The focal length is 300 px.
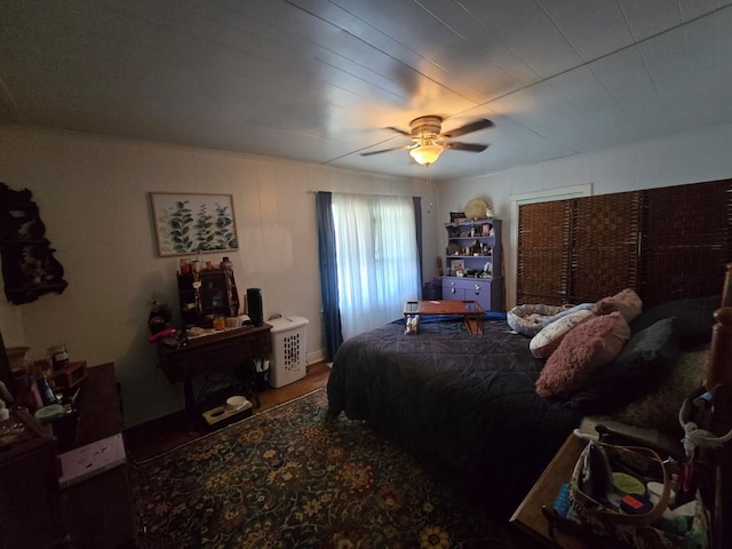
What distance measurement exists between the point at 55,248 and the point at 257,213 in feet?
5.13

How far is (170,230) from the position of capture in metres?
2.66

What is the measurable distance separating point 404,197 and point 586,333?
11.0 ft

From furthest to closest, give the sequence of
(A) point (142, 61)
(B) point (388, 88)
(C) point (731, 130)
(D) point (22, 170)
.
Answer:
(C) point (731, 130) → (D) point (22, 170) → (B) point (388, 88) → (A) point (142, 61)

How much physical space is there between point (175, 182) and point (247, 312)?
1.34 m

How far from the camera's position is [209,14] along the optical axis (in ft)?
3.72

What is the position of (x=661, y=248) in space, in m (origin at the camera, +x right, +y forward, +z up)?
(2.64, 2.67, 0.23)

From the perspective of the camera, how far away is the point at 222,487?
6.09 ft

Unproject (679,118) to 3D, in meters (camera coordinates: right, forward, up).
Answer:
(2.54, 2.42, 1.26)

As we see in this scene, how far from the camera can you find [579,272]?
128 inches

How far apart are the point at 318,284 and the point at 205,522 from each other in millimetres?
2433

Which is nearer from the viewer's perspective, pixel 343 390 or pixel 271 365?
pixel 343 390

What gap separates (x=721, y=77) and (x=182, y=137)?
3652 millimetres

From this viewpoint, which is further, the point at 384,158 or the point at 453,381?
the point at 384,158

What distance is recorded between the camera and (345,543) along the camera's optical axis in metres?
1.49

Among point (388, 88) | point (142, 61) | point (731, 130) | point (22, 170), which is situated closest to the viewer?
point (142, 61)

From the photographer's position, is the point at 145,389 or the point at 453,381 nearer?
the point at 453,381

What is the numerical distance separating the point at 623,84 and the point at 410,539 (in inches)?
112

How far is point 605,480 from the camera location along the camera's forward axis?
2.70 feet

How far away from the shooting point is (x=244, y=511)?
169 cm

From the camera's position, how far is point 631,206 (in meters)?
2.83

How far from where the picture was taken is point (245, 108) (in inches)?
76.2

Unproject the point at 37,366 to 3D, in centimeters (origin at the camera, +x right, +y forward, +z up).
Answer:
(-187, 170, -52)
